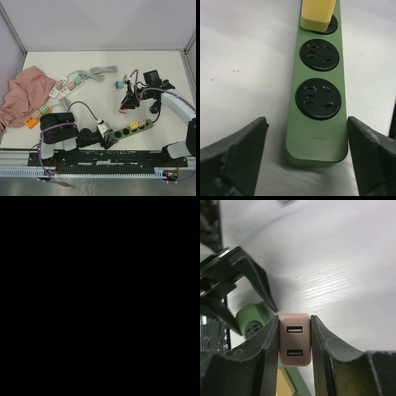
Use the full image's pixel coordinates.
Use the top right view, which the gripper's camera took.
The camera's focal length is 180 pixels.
The yellow plug at column 317, row 14 and pixel column 231, row 145: which one is nearer to the camera?
Pixel column 231, row 145.
From this vantage point, how far off is pixel column 341, row 172 (inches)?
5.6 in.
I'd like to know the distance between the yellow plug at column 317, row 14 and pixel column 231, row 145. Give it in inches.
5.0 in.
Tell me how far it is between pixel column 341, row 172 and pixel column 293, row 26. Give it in inches.
6.7 in.
Which is nearer to the camera, would you say: pixel column 347, row 112 or pixel column 392, row 26?
Pixel column 347, row 112.
Determine whether pixel column 293, row 26 or pixel column 347, row 122 is closer to the camera.
Pixel column 347, row 122.
